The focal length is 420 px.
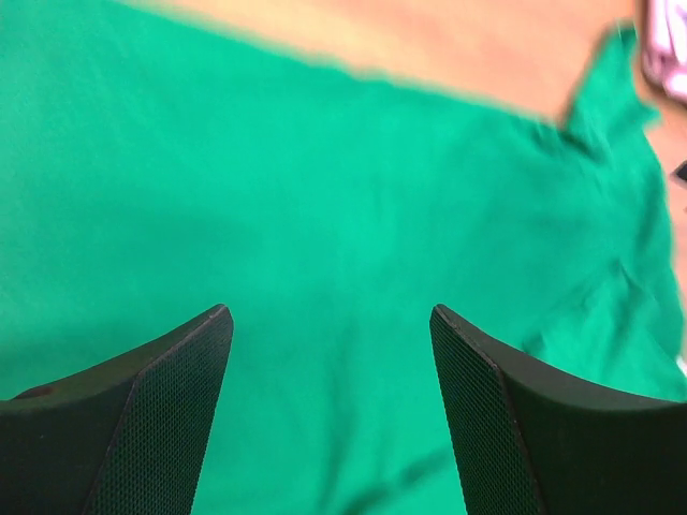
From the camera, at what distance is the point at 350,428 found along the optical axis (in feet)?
0.82

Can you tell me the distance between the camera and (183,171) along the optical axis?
8.30 inches

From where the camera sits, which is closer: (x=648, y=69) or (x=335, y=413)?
(x=335, y=413)

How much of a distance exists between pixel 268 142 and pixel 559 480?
21.3 cm

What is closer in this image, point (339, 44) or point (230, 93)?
point (230, 93)

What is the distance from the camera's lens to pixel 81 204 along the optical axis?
0.19 metres

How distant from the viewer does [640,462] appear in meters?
0.05

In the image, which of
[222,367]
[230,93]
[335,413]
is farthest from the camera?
[335,413]

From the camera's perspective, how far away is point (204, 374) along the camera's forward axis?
12.2cm

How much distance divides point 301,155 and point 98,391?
189 millimetres

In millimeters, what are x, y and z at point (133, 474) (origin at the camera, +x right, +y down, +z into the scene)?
(-42, 42, 83)

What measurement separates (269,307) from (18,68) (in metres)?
0.16

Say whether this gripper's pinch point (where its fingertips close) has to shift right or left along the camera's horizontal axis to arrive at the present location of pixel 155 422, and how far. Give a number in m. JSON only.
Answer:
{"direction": "left", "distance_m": 0.036}

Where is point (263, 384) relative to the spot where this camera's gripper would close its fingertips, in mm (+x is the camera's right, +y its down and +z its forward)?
(-38, 47, 77)

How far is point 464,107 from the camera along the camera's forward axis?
0.31 metres

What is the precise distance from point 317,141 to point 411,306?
12.1 centimetres

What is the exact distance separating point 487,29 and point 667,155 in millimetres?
292

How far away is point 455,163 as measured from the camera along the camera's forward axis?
304 millimetres

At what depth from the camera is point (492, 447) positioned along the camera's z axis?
0.09m

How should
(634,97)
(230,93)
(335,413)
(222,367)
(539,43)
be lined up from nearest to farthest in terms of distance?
(222,367) < (230,93) < (335,413) < (539,43) < (634,97)

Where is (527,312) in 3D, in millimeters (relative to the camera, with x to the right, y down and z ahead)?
(145, 40, 334)

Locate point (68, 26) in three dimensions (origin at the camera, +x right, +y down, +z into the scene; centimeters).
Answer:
(-12.7, -10.8, 18.9)

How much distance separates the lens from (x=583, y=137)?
387 mm

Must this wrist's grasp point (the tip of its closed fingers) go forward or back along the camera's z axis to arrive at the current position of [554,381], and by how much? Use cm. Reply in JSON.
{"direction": "back", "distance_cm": 6.9}

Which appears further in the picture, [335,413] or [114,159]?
[335,413]

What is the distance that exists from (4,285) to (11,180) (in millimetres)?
45

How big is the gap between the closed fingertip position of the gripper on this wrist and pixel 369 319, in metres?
0.12
